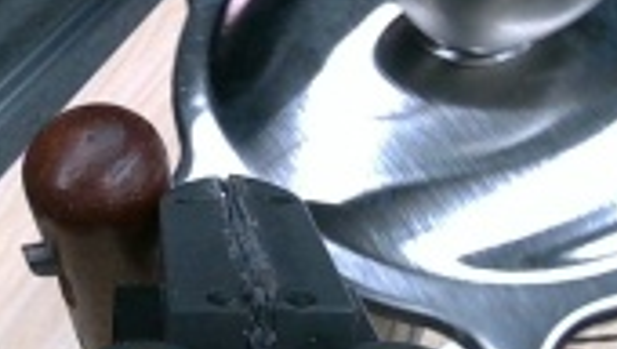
Question: How far into the scene is the spot at <52, 12>, counting from the camera? Roughly is fine. Tell me briefly.
Answer: Around 1.6 meters.

Question: Estimate how far the spot at <154, 38> lies from the spot at <52, 12> in the physical scene. Roughly is fine. Tell me briefly.
Answer: Close to 1.1 meters.

Question: From this vantage point, how far off is the spot at <107, 1>? Roughly is fine. Answer in a sentence.
Answer: The spot at <107, 1> sits about 1.7 meters away.

Question: What is the true 3D distance from the spot at <107, 1> to the spot at <78, 27>? Roughly is fine. Tell me briefly.
Answer: About 0.1 meters apart.

Question: Which is at less depth: the spot at <92, 9> or the spot at <154, 38>? Answer in a sentence.
Answer: The spot at <154, 38> is nearer.

